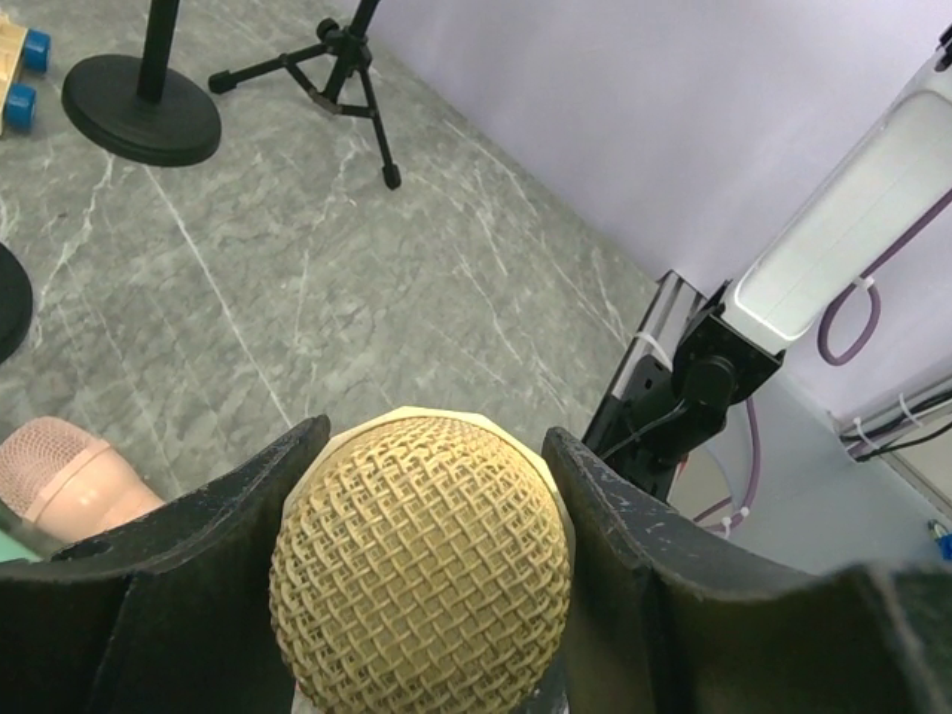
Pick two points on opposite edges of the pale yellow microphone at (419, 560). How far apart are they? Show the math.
Physical span: about 4.3 cm
Endpoints: (274, 560), (571, 560)
Apparent span = 571 - 274 = 297 px
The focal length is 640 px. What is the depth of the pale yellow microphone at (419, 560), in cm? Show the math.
Distance = focal length * physical span / apparent span = 640 * 4.3 / 297 = 9.3 cm
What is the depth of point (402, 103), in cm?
69.6
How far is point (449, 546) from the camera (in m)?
0.089
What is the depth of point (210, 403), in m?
0.384
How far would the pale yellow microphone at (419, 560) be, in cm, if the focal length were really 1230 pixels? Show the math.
Distance = focal length * physical span / apparent span = 1230 * 4.3 / 297 = 17.8 cm
